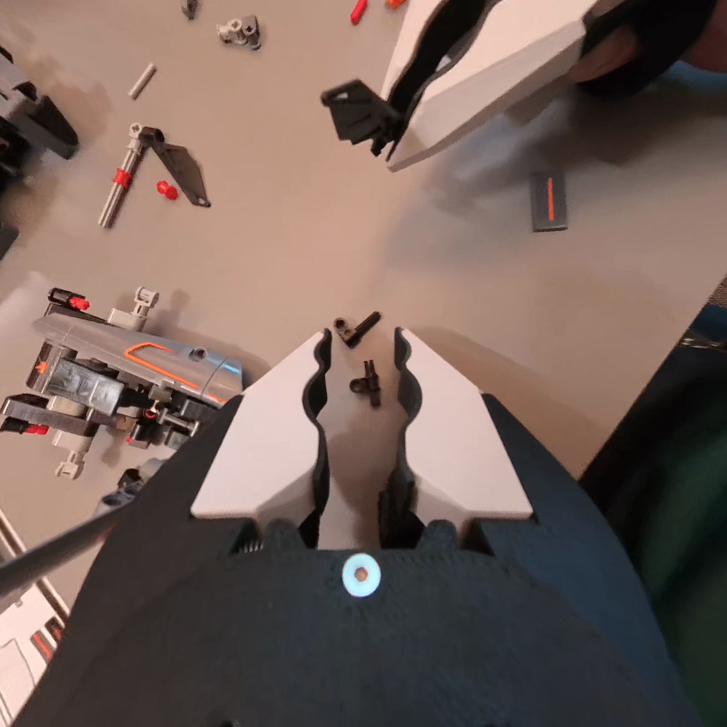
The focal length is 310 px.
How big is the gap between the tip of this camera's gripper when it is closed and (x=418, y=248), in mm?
58

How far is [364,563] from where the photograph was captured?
0.051 metres

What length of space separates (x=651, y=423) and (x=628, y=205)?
0.114m

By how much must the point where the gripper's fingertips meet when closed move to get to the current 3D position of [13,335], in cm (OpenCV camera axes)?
(-20.7, -0.1, 2.9)

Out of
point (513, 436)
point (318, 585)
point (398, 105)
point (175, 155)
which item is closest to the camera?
point (318, 585)

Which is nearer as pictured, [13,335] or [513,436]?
[513,436]

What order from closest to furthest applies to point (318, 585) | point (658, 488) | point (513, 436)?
point (318, 585)
point (513, 436)
point (658, 488)

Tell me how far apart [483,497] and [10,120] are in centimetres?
27.8

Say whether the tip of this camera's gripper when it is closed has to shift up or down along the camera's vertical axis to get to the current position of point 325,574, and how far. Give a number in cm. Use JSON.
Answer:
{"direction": "down", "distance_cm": 4.9}

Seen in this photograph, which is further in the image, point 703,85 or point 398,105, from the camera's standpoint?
point 703,85

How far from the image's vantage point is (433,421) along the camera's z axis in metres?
0.084

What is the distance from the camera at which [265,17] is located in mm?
185

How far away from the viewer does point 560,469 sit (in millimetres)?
71

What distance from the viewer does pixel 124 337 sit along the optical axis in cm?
14.7

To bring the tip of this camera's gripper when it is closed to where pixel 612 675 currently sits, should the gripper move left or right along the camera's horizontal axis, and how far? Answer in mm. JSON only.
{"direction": "right", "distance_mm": 32}

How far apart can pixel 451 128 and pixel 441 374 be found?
85mm

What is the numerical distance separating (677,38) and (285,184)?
16.4 centimetres

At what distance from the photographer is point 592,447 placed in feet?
0.492

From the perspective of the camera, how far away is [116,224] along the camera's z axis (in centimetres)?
18.1

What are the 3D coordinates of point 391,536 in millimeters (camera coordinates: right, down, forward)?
(14, 87, 154)

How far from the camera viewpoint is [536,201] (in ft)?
0.526

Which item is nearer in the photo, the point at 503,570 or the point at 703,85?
the point at 503,570

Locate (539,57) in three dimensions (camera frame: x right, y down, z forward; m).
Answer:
(0.051, -0.088, 0.088)

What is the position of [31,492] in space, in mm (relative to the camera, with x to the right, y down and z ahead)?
(-186, 72, 171)

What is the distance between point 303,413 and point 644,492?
6.80 inches

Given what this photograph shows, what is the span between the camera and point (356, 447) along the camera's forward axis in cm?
16.0

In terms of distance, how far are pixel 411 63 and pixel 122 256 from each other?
0.179m
